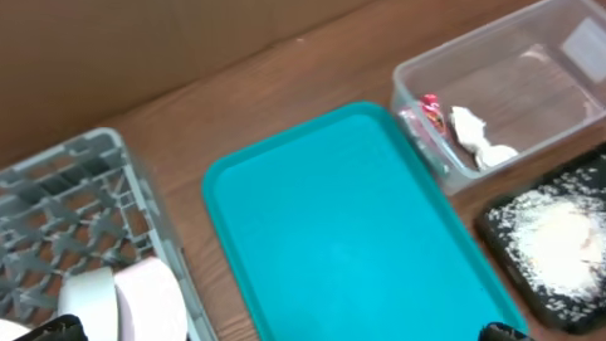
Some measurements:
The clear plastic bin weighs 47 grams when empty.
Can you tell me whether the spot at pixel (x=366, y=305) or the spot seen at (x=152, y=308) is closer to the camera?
The spot seen at (x=152, y=308), it seems.
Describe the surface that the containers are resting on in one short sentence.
The containers are resting on a brown surface that looks like wood.
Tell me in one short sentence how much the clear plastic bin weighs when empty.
The clear plastic bin weighs 47 grams when empty.
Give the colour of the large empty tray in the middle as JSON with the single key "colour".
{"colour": "teal"}
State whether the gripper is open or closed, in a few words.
The gripper is open.
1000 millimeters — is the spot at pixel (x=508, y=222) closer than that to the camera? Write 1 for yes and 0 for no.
1
